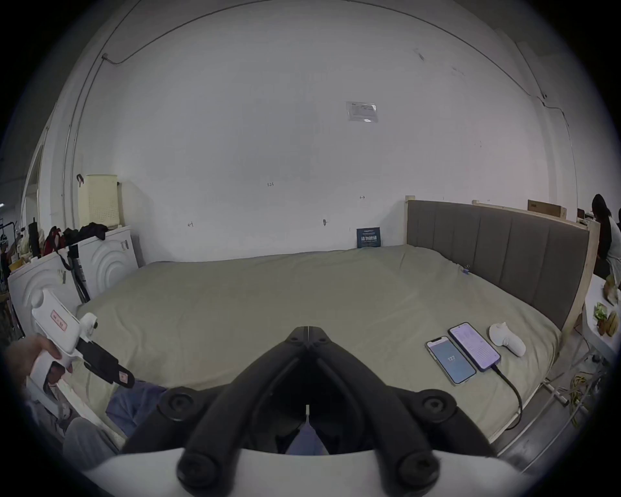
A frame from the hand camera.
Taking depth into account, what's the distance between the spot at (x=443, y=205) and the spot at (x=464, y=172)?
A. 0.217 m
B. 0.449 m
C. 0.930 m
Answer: C. 0.930 m
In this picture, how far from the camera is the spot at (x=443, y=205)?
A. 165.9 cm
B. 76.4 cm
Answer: B. 76.4 cm
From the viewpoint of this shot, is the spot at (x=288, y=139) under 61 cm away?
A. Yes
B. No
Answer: B. No
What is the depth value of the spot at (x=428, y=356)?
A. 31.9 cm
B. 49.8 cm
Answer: A. 31.9 cm
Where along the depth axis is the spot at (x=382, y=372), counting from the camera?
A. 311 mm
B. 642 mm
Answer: A. 311 mm
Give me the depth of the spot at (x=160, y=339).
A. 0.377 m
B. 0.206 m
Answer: A. 0.377 m
